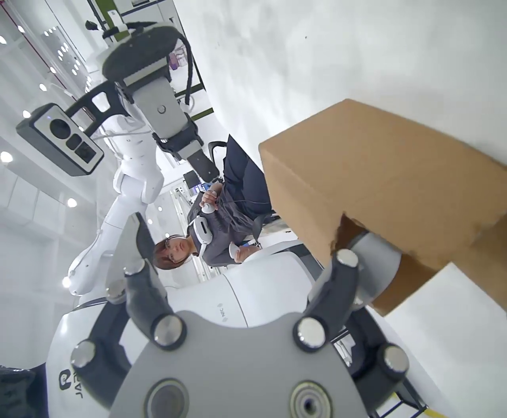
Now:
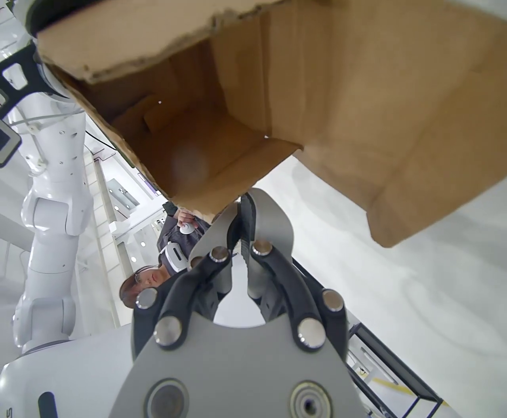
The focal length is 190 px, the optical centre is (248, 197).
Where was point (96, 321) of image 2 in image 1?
hidden
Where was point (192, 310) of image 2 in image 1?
on the gripper
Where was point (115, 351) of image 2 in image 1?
hidden
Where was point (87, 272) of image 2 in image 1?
hidden
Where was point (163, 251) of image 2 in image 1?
[191, 224]
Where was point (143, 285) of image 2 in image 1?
[171, 250]
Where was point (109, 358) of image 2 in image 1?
hidden
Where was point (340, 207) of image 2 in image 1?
hidden
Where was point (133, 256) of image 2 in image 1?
[151, 218]
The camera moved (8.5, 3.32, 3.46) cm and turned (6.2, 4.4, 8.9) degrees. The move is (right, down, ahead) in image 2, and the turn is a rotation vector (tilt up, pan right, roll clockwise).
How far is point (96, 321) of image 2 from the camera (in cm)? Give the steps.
Match in image 1: hidden, so can't triangulate
Depth by eye ~ 376.3 cm
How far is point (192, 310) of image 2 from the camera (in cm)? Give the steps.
Match in image 1: it moves with the camera, so can't triangulate
Depth by eye ~ 6.3 cm
